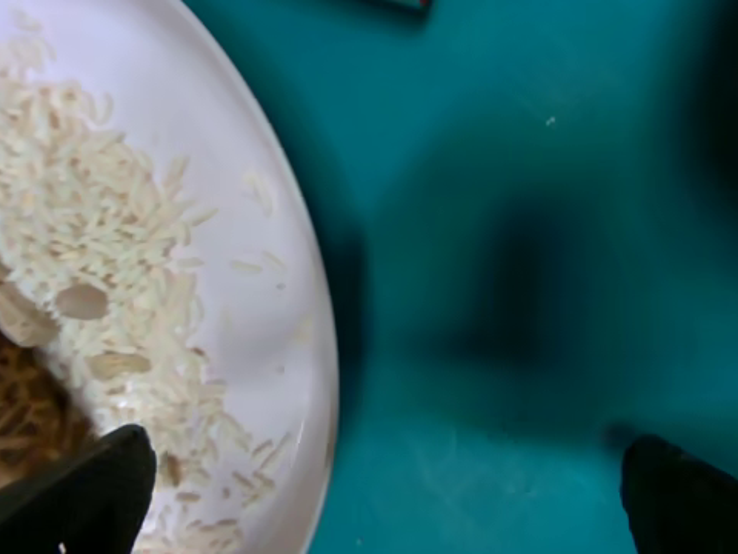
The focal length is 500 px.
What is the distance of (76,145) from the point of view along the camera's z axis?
0.109m

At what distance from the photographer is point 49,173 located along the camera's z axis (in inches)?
4.38

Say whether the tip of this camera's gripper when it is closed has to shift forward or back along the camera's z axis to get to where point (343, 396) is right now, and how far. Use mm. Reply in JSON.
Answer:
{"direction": "forward", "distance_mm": 20}

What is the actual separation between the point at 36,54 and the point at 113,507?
0.092 meters

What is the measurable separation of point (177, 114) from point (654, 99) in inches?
3.68

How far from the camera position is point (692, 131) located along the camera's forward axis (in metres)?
0.088

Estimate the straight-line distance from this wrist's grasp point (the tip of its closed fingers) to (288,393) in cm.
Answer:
2.8

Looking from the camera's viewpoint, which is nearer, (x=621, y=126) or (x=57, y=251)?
(x=621, y=126)

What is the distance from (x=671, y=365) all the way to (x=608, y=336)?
0.013 m

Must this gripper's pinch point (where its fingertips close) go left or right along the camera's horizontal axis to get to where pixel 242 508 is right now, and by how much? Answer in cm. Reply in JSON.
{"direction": "left", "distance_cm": 3.3}

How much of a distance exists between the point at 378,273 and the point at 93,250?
0.211 ft

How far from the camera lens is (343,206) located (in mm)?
108

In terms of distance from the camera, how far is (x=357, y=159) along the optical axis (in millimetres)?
106

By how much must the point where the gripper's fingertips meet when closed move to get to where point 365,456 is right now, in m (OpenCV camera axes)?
(-0.004, 0.007, 0.021)

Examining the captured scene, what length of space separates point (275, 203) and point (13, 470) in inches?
3.33

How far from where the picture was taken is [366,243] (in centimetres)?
10.8

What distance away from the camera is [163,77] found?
104 millimetres

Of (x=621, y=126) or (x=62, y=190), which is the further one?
(x=62, y=190)

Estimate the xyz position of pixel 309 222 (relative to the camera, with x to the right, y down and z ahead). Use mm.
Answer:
(-12, -11, 105)

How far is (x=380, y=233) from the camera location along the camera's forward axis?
0.107m

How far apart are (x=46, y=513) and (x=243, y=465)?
52mm

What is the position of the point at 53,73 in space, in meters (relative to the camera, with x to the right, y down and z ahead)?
(-0.066, -0.043, 0.108)

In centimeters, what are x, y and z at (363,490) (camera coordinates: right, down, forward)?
(-0.1, 5.0, 11.7)

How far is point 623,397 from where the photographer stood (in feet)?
0.323
